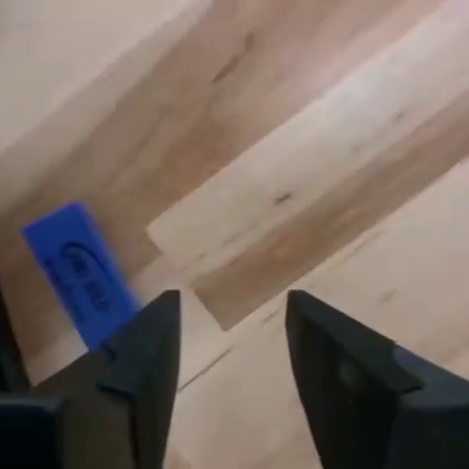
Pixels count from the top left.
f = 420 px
the blue eraser forward offset from the gripper tips along the tool axis: 0.026 metres
left or right from the gripper to the blue eraser: Left
